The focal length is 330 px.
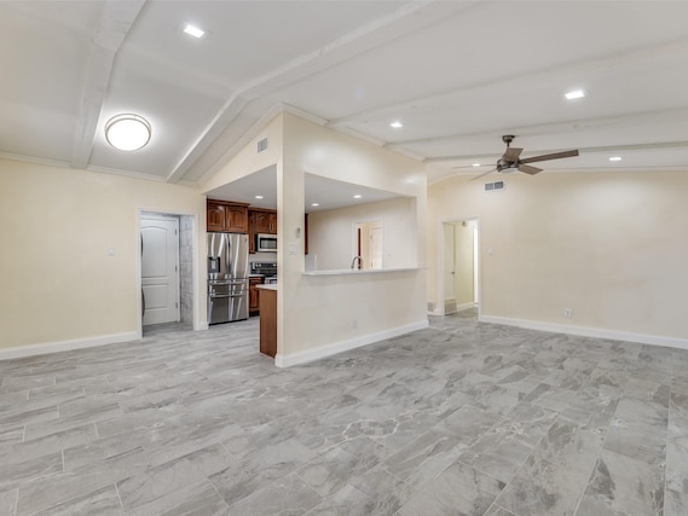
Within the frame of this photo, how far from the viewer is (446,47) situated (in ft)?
8.43

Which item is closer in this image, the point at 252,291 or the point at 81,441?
the point at 81,441

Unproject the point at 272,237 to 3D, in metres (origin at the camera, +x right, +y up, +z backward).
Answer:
(-1.71, 0.49, -7.74)

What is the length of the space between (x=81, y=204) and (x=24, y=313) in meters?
1.63

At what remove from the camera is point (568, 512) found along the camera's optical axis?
1.71 metres

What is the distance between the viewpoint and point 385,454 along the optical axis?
85.7 inches

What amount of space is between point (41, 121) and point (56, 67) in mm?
1125

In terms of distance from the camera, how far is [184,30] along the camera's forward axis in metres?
2.43

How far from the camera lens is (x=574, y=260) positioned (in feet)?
18.7

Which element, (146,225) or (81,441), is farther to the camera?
(146,225)

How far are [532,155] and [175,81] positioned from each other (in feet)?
16.1

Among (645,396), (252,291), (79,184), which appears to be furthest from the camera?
(252,291)

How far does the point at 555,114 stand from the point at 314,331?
3.69 meters

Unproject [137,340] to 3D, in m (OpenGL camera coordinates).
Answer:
(-3.26, -1.30, -5.06)

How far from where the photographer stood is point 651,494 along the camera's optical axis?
1863mm

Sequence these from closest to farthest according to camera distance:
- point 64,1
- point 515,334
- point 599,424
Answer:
1. point 64,1
2. point 599,424
3. point 515,334

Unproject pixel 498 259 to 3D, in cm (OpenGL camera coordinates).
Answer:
(305, -2, -654)

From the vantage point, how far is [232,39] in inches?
100.0

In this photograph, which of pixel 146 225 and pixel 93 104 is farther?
pixel 146 225

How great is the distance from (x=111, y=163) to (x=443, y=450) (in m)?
5.44

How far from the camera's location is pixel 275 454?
2153 millimetres

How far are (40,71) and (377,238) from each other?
7327 mm

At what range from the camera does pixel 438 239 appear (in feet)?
24.3
